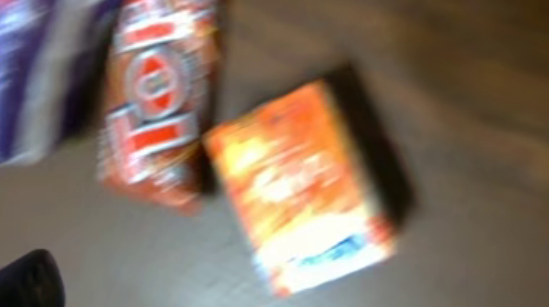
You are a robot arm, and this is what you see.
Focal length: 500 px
Tell me how far the end effector's fingertips are from the orange pack at pixel column 285, row 155. Round it.

~10 centimetres.

